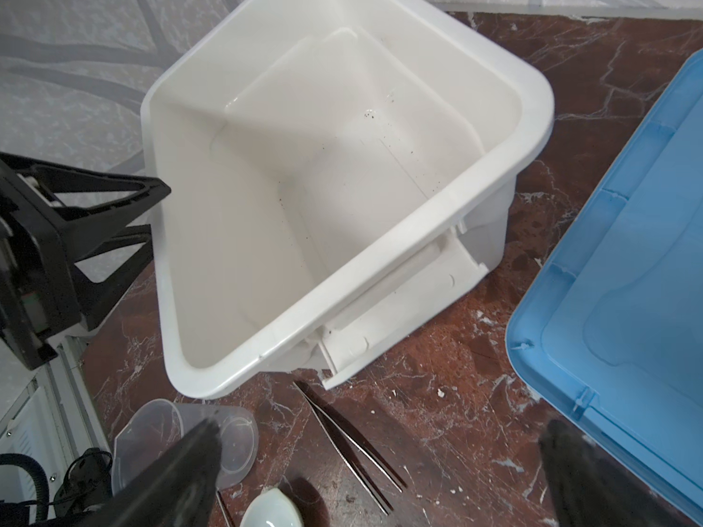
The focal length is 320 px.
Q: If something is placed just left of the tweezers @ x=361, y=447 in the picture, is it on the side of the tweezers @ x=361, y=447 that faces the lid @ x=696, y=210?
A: No
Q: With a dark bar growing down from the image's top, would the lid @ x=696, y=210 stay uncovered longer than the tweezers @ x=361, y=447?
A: No
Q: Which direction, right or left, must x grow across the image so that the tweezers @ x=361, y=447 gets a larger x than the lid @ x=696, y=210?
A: Left
